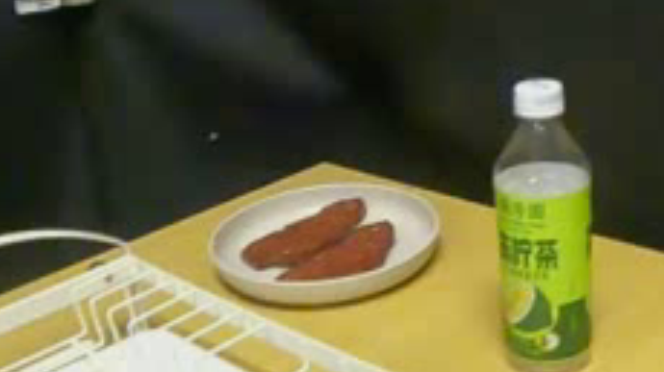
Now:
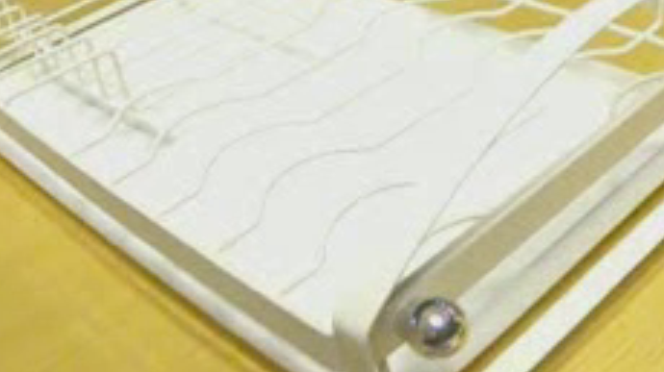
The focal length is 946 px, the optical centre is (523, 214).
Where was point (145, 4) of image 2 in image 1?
[62, 369]
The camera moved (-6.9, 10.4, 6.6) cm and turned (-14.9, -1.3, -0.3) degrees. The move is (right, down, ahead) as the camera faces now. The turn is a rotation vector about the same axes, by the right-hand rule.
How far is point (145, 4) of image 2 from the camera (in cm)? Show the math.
Match in image 1: (62, 369)
Lens distortion: too large to triangulate
Depth ≈ 56.8 cm
